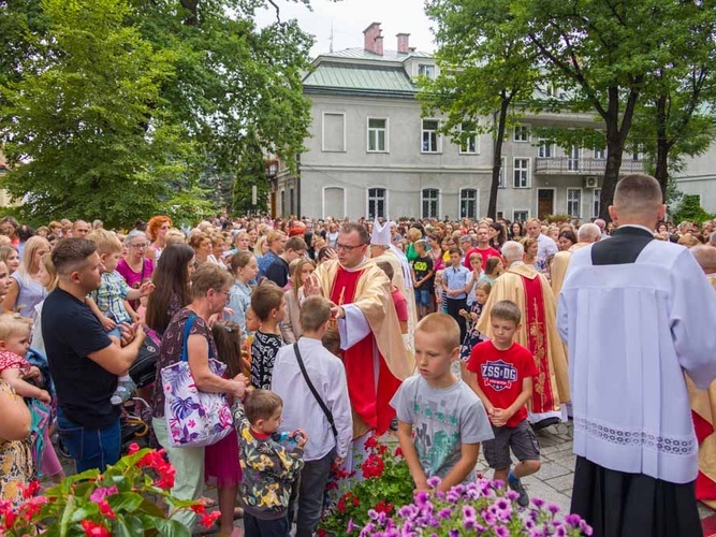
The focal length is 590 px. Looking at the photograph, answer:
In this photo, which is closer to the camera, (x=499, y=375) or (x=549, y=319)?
(x=499, y=375)

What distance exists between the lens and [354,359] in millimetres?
4660

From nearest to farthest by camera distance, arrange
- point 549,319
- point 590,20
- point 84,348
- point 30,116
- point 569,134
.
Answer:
point 84,348
point 549,319
point 30,116
point 590,20
point 569,134

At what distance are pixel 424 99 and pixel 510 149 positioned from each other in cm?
1350

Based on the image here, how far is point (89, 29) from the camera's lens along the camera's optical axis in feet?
36.3

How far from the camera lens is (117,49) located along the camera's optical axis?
11.5 metres

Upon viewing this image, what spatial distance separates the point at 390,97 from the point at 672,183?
56.8 feet

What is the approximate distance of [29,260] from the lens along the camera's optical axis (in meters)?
5.59

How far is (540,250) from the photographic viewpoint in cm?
978

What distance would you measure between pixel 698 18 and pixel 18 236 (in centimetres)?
1955

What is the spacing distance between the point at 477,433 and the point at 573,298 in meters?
0.95

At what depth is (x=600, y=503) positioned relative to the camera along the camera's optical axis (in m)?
3.15

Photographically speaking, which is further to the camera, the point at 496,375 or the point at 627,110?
the point at 627,110

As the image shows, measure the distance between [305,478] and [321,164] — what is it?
30.8 meters

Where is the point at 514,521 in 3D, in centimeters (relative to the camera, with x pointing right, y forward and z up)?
(49, 183, -79)

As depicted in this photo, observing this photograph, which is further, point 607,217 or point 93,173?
point 607,217

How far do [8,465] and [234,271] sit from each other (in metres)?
3.63

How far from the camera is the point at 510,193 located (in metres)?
37.2

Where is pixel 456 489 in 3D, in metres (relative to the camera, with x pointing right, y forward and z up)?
(0.34, 2.03, -0.77)

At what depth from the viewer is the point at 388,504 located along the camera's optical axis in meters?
3.41

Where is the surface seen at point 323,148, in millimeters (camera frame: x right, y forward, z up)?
(-1952, 33322, 6809)

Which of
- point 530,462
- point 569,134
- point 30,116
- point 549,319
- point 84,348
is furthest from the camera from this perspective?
point 569,134

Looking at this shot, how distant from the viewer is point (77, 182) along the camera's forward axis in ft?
36.6
